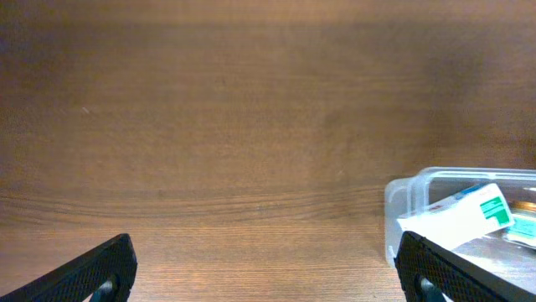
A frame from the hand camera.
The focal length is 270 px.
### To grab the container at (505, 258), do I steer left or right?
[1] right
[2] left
[1] right

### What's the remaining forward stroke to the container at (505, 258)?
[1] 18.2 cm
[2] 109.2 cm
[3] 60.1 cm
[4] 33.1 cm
[1] 18.2 cm

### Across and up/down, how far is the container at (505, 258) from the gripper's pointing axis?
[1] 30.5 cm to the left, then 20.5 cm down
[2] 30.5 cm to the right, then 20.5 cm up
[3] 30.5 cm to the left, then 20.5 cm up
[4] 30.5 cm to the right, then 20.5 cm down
[4] 30.5 cm to the right, then 20.5 cm down

